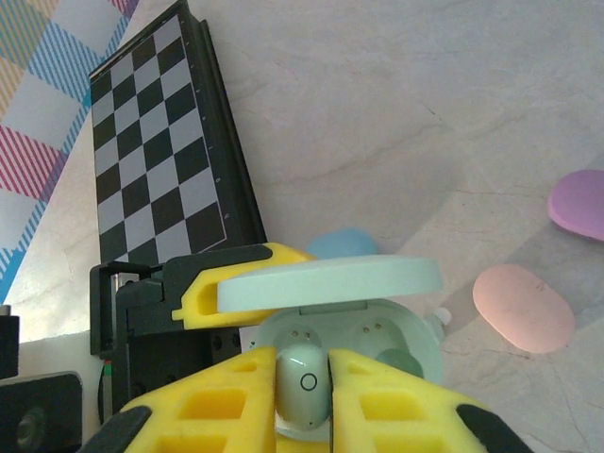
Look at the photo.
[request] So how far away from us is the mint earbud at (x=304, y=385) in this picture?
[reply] 85mm
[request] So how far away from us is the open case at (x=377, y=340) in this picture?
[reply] 112mm
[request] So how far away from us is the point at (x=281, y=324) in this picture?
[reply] 117mm
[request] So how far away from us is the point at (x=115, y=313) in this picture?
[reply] 132mm
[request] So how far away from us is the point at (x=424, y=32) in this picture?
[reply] 339mm
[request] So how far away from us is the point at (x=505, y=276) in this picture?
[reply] 236mm
